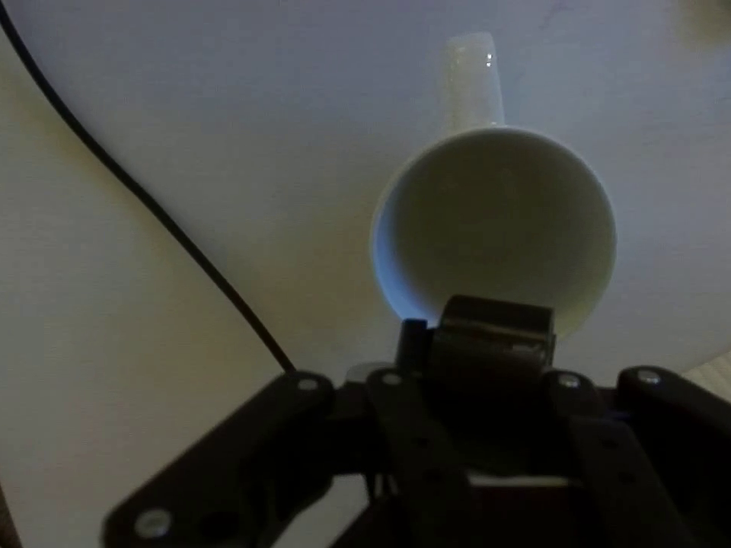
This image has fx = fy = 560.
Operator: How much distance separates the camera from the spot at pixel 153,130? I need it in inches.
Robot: 12.2
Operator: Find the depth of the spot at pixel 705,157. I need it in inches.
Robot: 10.7
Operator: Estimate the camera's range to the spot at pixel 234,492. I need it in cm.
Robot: 8.9
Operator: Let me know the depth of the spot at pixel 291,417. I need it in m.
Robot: 0.110
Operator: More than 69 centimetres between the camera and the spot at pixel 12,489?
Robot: No.
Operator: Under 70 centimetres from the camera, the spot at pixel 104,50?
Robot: Yes.
